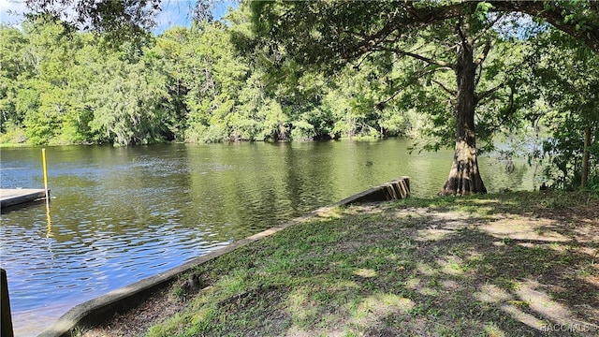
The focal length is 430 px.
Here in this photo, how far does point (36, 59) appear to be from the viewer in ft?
194

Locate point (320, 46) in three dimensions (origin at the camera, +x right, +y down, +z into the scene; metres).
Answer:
(0.31, -1.81, 6.36)

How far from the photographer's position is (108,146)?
165ft

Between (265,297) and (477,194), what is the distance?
22.3 feet

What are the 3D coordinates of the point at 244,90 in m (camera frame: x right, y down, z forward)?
(-6.46, -9.22, 50.56)

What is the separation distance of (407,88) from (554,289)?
9.81m

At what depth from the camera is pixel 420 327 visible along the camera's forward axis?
3035 millimetres

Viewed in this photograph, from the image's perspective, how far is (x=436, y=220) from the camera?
246 inches

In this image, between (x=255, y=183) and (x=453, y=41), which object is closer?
(x=453, y=41)

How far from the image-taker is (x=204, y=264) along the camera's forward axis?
5.29 m

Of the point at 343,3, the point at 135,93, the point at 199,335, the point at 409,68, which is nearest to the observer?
the point at 199,335

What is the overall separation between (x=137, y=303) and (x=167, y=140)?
174ft

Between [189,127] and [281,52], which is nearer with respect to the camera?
[281,52]

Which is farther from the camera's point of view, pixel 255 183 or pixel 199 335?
pixel 255 183

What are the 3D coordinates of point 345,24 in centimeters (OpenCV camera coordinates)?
(65, -203, 605)

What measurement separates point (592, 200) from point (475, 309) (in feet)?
16.0

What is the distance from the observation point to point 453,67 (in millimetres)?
10352

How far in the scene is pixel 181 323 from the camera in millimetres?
3660

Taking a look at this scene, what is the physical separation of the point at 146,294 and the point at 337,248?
7.24 feet

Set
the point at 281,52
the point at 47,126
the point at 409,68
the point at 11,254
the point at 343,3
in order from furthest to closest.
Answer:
the point at 47,126 → the point at 409,68 → the point at 11,254 → the point at 281,52 → the point at 343,3

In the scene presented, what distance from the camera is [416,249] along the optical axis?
4785mm

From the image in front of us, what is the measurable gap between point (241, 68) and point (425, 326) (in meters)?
47.6

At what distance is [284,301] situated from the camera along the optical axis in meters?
3.70
